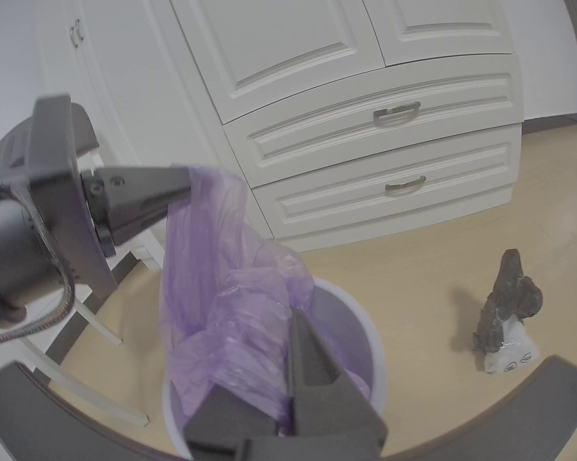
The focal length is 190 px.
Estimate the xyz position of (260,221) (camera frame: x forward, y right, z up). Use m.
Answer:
(0.587, -0.083, 0.028)

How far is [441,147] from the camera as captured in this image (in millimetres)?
373

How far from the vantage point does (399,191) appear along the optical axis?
18.27 inches

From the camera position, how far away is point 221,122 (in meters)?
0.420

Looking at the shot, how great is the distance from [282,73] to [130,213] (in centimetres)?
42.2

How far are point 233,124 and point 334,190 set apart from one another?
0.992ft

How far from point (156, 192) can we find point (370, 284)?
486mm

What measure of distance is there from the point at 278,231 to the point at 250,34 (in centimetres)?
52.2

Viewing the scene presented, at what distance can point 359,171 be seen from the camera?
45.0 cm

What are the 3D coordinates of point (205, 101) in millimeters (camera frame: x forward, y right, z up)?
(388, -202, 311)

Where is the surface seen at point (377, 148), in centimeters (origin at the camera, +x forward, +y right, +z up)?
(40.4, 20.6, 18.5)

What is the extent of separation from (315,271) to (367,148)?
35.8 cm

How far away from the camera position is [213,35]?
0.290m

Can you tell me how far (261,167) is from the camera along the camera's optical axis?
47.7 cm

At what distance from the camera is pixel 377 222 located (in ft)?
1.758

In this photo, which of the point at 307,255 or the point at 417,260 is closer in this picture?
the point at 417,260

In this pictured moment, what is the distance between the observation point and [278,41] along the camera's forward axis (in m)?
0.295

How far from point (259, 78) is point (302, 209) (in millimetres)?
347

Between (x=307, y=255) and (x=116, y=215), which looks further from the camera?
(x=307, y=255)

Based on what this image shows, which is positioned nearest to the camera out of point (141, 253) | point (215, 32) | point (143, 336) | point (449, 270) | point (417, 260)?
point (215, 32)

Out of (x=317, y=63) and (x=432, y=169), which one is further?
(x=432, y=169)

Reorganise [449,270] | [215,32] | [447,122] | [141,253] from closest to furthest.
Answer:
1. [215,32]
2. [447,122]
3. [449,270]
4. [141,253]

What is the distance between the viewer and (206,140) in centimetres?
45.2
